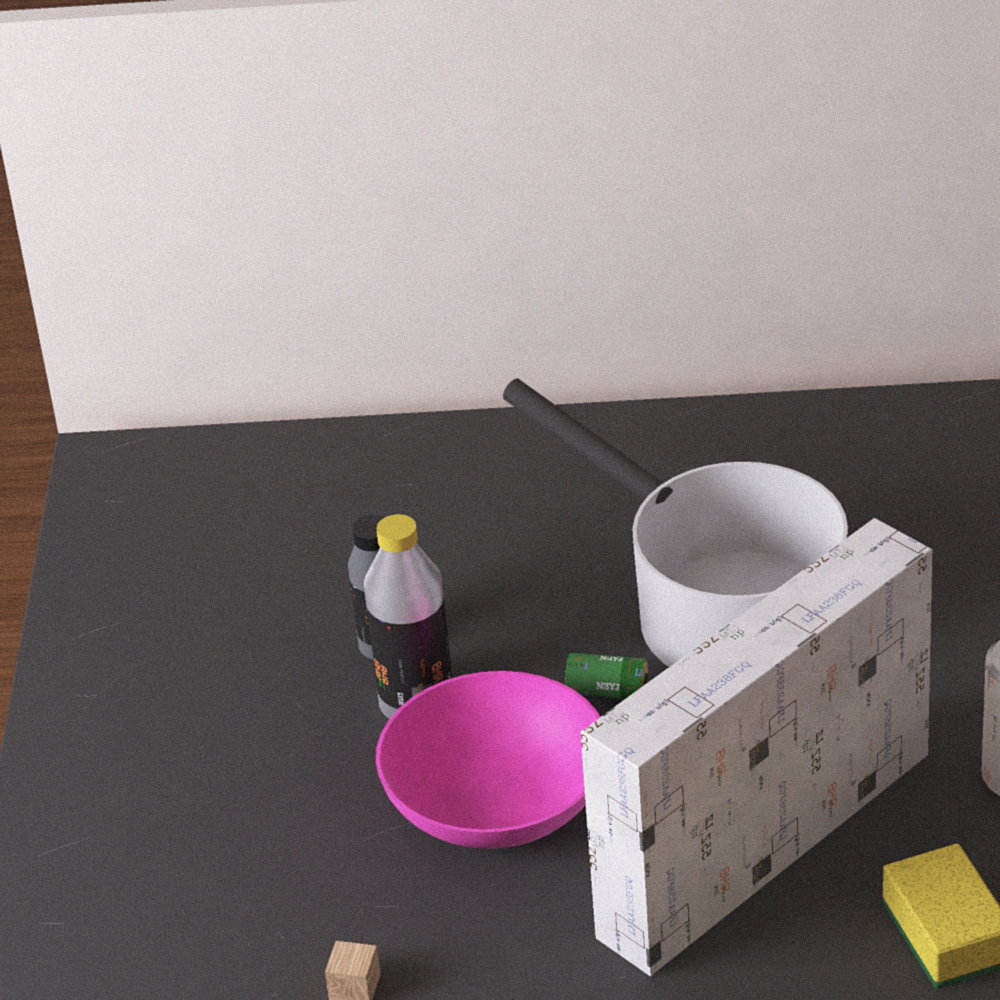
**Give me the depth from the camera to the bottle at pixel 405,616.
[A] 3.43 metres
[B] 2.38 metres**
B

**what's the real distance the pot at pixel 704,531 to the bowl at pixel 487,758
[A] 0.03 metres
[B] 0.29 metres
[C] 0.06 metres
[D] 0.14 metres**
B

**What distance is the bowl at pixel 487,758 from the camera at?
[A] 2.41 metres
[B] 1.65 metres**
A

